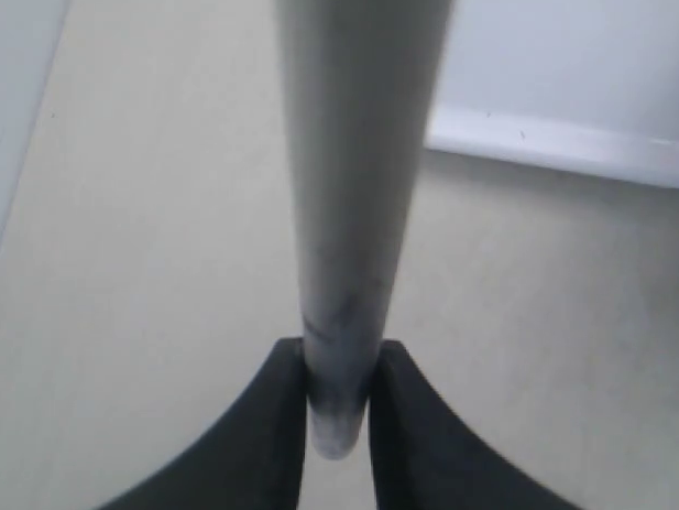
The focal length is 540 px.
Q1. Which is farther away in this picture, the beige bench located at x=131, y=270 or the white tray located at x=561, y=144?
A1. Probably the beige bench.

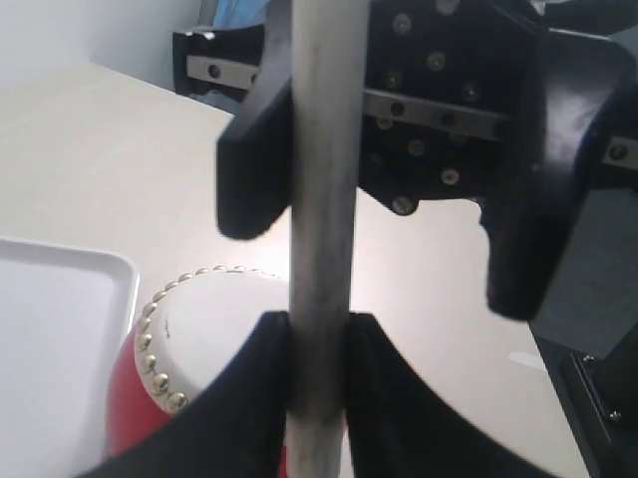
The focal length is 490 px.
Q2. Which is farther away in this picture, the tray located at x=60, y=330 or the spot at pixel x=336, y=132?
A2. Probably the tray located at x=60, y=330.

